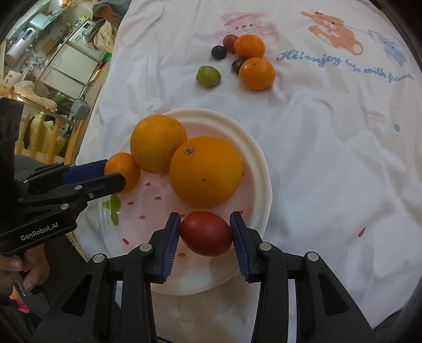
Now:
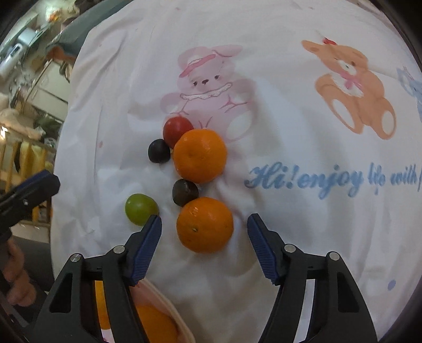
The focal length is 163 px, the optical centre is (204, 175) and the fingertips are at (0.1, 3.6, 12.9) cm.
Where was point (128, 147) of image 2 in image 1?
[191, 54]
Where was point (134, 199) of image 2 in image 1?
[204, 67]
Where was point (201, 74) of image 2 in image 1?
[240, 23]
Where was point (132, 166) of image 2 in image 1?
[195, 63]
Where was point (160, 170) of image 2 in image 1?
[219, 62]
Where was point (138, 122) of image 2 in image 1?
[200, 42]
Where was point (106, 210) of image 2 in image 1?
[170, 88]
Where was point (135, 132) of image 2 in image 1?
[198, 46]
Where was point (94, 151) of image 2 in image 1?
[155, 63]
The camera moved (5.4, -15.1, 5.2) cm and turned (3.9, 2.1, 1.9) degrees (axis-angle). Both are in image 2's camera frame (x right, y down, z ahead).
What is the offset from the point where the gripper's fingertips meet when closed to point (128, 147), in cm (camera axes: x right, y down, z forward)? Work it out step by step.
Same point in image 1: (191, 54)
Lens distortion: too large to triangulate
Depth by eye ≈ 17.4 cm
Right of the camera ≈ -8.9 cm
Down from the camera ≈ -3.3 cm
Offset = (right, down, depth) - fingertips = (-8.9, -3.3, 17.4) - (0.1, 3.6, 12.9) = (-9.0, -6.9, 4.5) cm
Would the fingertips close on that exact spot? no
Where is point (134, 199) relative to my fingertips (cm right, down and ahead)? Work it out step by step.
Same point in image 1: (204, 67)
Lens distortion: too large to triangulate
Depth by eye ≈ 13.8 cm
Right of the camera ≈ -6.4 cm
Down from the camera ≈ 2.2 cm
Offset = (right, down, depth) - fingertips = (-6.4, 2.2, 13.8) - (0.1, 3.6, 12.9) = (-6.5, -1.4, 0.9) cm
Would the fingertips close on that exact spot? no
